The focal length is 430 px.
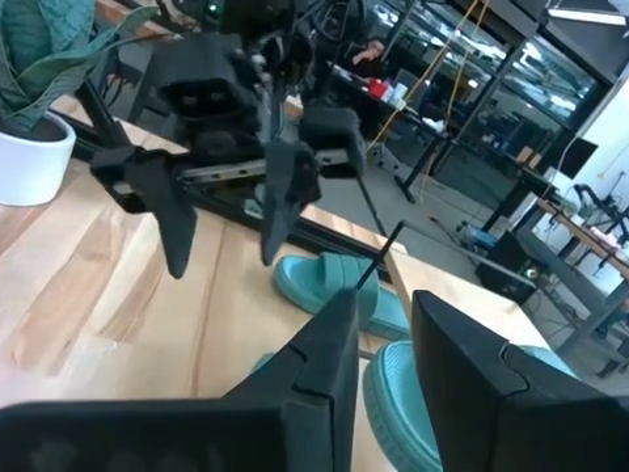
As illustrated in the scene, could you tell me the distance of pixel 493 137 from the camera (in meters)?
4.822

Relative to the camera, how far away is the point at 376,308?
582 mm

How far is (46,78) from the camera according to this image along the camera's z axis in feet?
1.379

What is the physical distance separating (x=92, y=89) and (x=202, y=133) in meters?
0.345

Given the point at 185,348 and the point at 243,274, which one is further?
the point at 243,274

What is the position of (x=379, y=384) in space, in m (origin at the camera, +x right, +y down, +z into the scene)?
(0.032, 0.072, 0.207)

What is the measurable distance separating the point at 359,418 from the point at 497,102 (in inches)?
197.25

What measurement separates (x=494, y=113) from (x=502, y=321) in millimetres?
4908

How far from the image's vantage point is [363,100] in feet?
14.139

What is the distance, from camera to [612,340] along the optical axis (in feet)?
10.102

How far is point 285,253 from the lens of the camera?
0.648m

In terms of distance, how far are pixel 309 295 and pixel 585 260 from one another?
11.447ft

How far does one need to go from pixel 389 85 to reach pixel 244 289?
422.4cm

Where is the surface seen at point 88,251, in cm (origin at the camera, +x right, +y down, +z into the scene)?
(-23.0, 1.5, 45.8)

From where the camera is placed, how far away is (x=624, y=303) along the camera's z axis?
9.360ft

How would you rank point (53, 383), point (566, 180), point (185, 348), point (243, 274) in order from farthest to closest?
point (566, 180)
point (243, 274)
point (185, 348)
point (53, 383)

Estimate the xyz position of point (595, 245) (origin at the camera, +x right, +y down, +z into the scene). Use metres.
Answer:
(2.107, 0.074, 3.005)

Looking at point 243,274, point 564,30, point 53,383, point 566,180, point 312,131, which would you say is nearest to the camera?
point 312,131

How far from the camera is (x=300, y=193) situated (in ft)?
0.960

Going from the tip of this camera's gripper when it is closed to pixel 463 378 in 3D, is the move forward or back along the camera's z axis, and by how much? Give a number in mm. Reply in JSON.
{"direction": "back", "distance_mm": 35}

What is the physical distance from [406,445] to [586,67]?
558.3 cm

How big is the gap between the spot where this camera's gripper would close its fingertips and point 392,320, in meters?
0.491

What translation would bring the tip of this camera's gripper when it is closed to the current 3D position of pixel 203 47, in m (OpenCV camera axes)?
(-0.084, -0.126, 0.143)

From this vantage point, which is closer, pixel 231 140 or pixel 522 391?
pixel 522 391

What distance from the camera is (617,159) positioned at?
463.5 cm

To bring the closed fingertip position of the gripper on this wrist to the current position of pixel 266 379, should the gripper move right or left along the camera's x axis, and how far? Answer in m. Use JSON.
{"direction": "left", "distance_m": 0.028}

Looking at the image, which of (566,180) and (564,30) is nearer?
(566,180)
